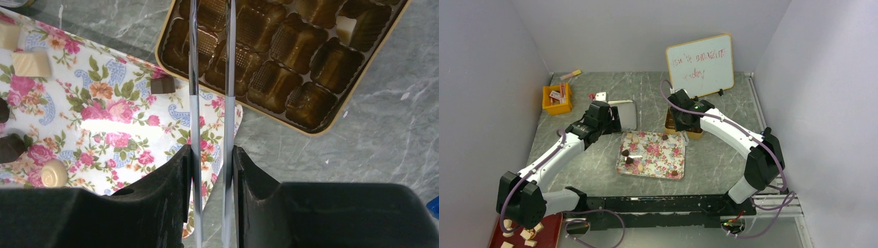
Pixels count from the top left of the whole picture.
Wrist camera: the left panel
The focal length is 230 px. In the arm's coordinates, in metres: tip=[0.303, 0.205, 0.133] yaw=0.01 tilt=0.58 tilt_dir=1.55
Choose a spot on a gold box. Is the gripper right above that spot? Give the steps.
Gold box: at (305, 101)
Going straight down, the gripper lands at: (217, 109)
Gap right in the picture ≈ 0.102 m
Gap up in the picture ≈ 0.010 m
Picture right, in the arm's axes = (cos(yaw), sin(yaw)) = (cos(0.01), sin(0.01)) = (1.000, 0.010)
Picture up, in the arm's axes = (-sin(yaw), cos(yaw)) = (-0.010, 1.000)
Move = gap right × picture right + gap up × picture up = 0.102 × (1.000, 0.010) + 0.010 × (-0.010, 1.000) = (0.102, 0.011) m
Target = tip + move = (0.303, 0.205) + (0.102, 0.011) = (0.405, 0.216) m
Distance to move = √(0.102² + 0.011²) = 0.103 m
Lined up (within 0.02 m)? 0.103 ≥ 0.02, so no
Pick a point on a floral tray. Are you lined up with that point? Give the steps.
Floral tray: at (104, 124)
Going straight down, the gripper lands at: (217, 109)
Gap right in the picture ≈ -0.133 m
Gap up in the picture ≈ -0.016 m
Picture right, in the arm's axes = (cos(yaw), sin(yaw)) = (cos(0.01), sin(0.01)) = (1.000, 0.010)
Picture up, in the arm's axes = (-sin(yaw), cos(yaw)) = (-0.010, 1.000)
Move = gap right × picture right + gap up × picture up = -0.133 × (1.000, 0.010) + (-0.016) × (-0.010, 1.000) = (-0.133, -0.017) m
Target = tip + move = (0.303, 0.205) + (-0.133, -0.017) = (0.170, 0.188) m
Distance to move = √((-0.133)² + (-0.017)²) = 0.134 m
Lined up (within 0.02 m)? 0.134 ≥ 0.02, so no
